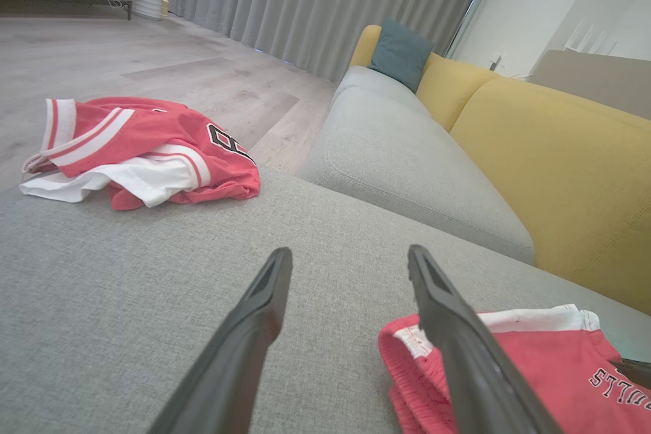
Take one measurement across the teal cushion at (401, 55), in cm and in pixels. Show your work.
Physical size: about 42.8 cm
Opposite edges: (378, 42), (423, 67)
Apparent size = sqrt((423 - 378)^2 + (67 - 42)^2) = 51 px
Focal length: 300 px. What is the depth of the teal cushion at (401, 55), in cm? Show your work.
Distance from the camera = focal length * physical size / apparent size = 300 * 42.8 / 51 = 251.8 cm
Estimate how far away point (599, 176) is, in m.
0.641
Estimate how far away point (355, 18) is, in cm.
310.3
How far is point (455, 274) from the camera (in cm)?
33.9
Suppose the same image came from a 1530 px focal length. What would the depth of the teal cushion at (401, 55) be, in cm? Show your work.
Distance from the camera = focal length * physical size / apparent size = 1530 * 42.8 / 51 = 1284.0 cm
